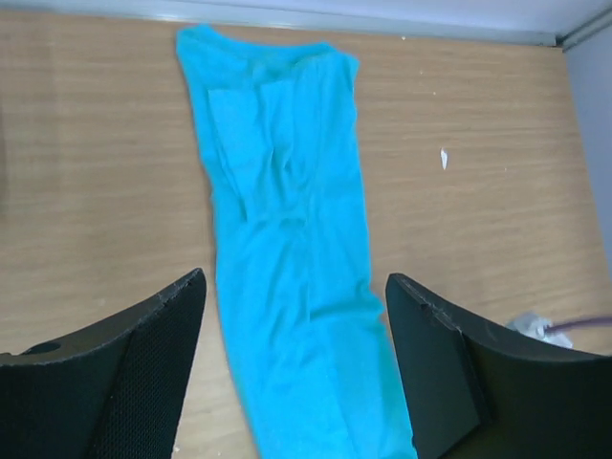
- viewer distance to pixel column 137, row 340: 8.6 cm
- camera-to-pixel column 52, row 28 distance: 40.1 cm
- 3D distance between pixel column 471, row 359 and pixel column 137, row 340: 7.4 cm
- camera depth of pixel column 488, row 155: 56.9 cm
- pixel column 40, row 183 distance from lens: 38.1 cm
- pixel column 9, row 202 camera range: 37.0 cm
